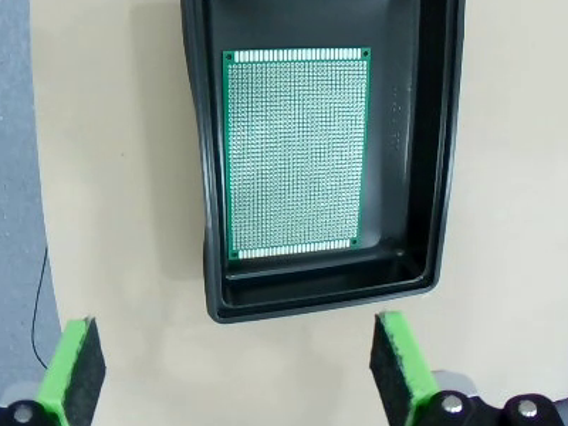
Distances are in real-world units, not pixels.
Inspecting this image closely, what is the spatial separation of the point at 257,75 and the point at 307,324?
0.549ft

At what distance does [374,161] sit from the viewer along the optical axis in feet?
0.95

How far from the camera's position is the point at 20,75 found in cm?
98.6

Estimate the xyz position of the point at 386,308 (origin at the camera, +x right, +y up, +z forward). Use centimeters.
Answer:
(7.1, -6.6, 34.4)

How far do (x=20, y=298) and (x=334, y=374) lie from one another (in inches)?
44.33

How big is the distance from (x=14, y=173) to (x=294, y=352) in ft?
3.23

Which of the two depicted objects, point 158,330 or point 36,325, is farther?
point 36,325

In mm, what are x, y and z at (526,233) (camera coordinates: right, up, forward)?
(179, -18, 351)

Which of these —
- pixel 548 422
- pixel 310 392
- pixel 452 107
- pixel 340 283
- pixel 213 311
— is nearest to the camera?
pixel 548 422

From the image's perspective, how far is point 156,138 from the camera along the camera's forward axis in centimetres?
25.8

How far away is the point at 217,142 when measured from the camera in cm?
25.6

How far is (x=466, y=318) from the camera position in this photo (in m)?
0.37

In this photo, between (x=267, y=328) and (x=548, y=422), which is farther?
(x=267, y=328)

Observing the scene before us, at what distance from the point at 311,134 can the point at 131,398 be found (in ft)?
0.71

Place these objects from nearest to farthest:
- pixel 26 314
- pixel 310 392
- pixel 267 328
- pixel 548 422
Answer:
1. pixel 548 422
2. pixel 267 328
3. pixel 310 392
4. pixel 26 314

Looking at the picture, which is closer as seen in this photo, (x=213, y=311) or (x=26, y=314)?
(x=213, y=311)

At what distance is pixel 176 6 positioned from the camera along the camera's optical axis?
0.23 m

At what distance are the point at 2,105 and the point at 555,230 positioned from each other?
1085 millimetres

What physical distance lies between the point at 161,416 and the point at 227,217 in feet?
0.54

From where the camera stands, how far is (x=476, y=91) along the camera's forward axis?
0.29 m

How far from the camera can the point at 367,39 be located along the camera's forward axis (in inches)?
10.05

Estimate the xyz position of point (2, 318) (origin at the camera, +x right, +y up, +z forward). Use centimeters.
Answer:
(-75.6, -30.3, 122.6)

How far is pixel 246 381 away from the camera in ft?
1.13
